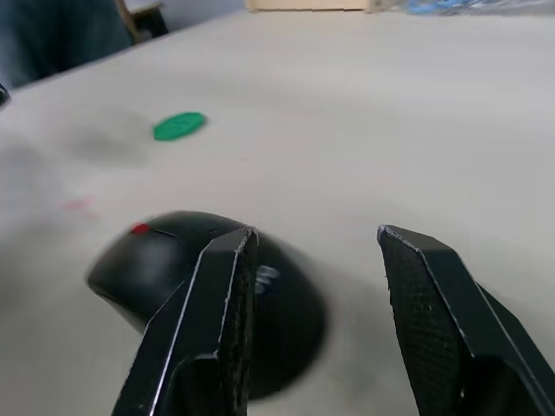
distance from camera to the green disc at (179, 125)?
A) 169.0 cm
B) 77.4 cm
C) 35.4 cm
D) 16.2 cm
C)
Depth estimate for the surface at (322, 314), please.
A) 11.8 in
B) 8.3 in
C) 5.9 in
C)
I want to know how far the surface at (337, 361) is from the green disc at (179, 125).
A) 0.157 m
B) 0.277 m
B)
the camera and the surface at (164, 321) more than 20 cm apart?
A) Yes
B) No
B)
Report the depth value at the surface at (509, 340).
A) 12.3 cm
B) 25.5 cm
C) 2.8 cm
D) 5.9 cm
D)
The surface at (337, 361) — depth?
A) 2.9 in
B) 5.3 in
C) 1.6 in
B)
